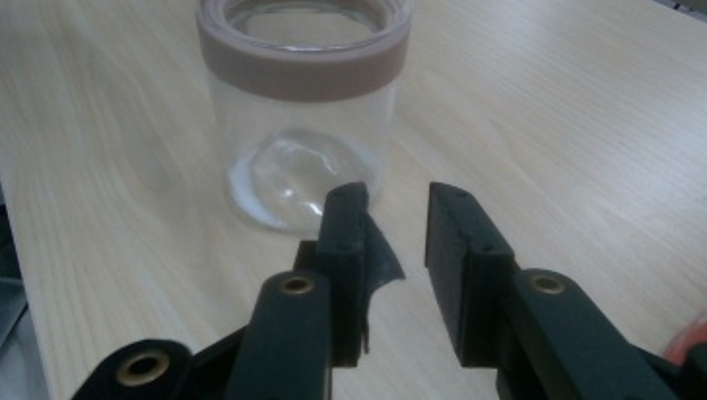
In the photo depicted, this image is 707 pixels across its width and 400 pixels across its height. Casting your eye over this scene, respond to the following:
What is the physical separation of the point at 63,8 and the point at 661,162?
447 mm

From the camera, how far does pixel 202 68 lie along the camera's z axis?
0.29 meters

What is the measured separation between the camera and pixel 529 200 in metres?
0.23

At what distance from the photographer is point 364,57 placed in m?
0.14

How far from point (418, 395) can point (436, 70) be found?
23.7cm

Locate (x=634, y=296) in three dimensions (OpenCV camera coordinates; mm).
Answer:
(129, 44, 192)

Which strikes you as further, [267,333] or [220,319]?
[220,319]

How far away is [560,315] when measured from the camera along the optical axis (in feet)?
0.21

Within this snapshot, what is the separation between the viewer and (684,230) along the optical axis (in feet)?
0.73

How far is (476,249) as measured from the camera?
75 millimetres

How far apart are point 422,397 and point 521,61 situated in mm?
284

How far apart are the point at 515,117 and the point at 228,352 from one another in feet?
0.88

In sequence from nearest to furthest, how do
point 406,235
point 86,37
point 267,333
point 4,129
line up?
1. point 267,333
2. point 406,235
3. point 4,129
4. point 86,37

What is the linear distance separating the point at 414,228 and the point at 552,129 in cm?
13.7

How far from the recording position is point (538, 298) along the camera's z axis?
0.07 meters

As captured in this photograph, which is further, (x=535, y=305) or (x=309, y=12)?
(x=309, y=12)

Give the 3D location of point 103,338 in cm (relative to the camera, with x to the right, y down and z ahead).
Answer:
(-9.4, 5.2, 16.0)

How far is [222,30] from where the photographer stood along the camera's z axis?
0.14m

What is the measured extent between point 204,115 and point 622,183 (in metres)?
0.25

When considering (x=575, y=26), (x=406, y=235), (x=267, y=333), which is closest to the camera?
(x=267, y=333)

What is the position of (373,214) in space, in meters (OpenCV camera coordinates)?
(0.010, 0.007, 0.213)

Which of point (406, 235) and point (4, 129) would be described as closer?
point (406, 235)

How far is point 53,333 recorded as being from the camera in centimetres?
16.0
